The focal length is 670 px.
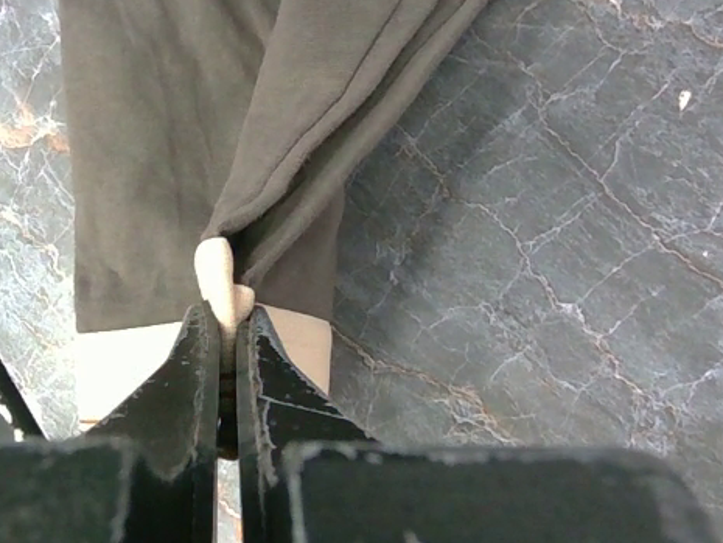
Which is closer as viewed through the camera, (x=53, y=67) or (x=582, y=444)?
(x=582, y=444)

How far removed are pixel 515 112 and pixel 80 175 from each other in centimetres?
14.1

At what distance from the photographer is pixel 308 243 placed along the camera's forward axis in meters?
0.185

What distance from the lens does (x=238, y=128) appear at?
0.694 feet

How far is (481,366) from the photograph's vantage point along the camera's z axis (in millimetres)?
209

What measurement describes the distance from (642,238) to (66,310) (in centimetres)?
18.3

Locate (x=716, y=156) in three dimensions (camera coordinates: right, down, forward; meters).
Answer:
(0.098, -0.033, 0.208)

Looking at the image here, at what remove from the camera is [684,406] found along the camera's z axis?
0.667 feet

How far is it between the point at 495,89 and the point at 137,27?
4.70 inches

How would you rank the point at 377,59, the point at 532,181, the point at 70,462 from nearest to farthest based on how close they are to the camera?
the point at 70,462
the point at 377,59
the point at 532,181

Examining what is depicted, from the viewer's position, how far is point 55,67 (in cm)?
23.1

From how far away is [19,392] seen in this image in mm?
222

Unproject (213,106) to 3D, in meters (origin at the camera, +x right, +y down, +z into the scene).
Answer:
(-0.049, -0.054, 0.214)

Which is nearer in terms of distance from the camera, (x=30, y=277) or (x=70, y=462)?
(x=70, y=462)

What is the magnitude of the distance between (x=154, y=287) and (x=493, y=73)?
126 mm

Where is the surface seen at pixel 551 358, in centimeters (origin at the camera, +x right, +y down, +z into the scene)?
(5.3, 2.5, 20.7)

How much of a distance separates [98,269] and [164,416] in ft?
0.466

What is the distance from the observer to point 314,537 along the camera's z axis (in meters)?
0.032

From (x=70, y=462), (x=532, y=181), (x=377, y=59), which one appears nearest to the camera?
(x=70, y=462)

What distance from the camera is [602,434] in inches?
8.04

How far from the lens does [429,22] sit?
0.199 metres

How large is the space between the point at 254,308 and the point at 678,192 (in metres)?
0.135

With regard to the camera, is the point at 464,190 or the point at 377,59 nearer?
the point at 377,59
